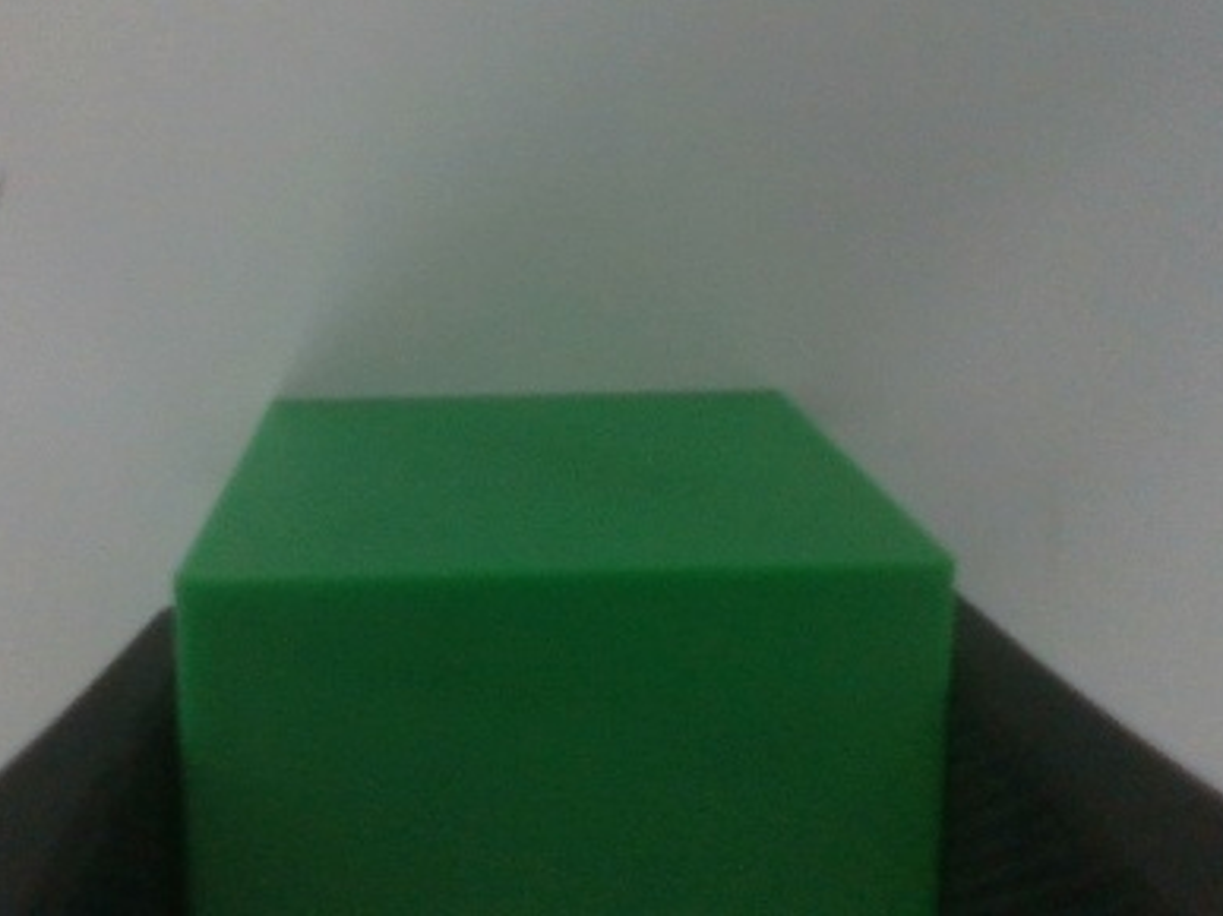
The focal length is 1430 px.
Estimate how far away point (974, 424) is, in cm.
14.7
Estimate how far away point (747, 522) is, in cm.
10.2
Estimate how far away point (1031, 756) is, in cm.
8.9
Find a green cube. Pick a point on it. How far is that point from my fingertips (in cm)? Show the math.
Where the fingertips would meet: pixel (561, 720), depth ≈ 11.9 cm
Green cube: pixel (567, 614), depth ≈ 9.2 cm
Forward = object depth − fingertip depth = 9.2 − 11.9 = -2.7 cm
Right of the fingertips ≈ -0.1 cm
Down from the fingertips ≈ -1.4 cm
Distance = √(forward² + right² + down²) = √((-2.7)² + (-0.1)² + (-1.4)²) = 3.0 cm
